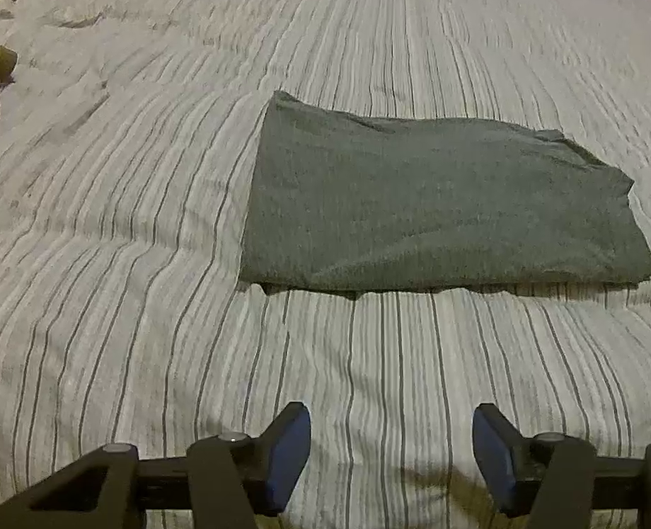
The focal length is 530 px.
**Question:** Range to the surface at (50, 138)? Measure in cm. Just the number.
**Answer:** 46.3

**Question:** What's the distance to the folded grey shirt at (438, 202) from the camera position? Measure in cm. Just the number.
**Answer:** 38.0

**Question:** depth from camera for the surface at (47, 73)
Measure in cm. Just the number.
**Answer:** 58.8

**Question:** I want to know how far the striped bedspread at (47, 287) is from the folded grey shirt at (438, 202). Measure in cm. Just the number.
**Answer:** 27.8

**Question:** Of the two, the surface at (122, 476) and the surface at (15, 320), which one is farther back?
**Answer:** surface at (15, 320)

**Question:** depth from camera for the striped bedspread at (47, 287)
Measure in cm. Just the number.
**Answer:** 31.5

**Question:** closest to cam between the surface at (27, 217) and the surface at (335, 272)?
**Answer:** surface at (335, 272)

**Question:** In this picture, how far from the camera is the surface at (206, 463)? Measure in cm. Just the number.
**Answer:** 9.4

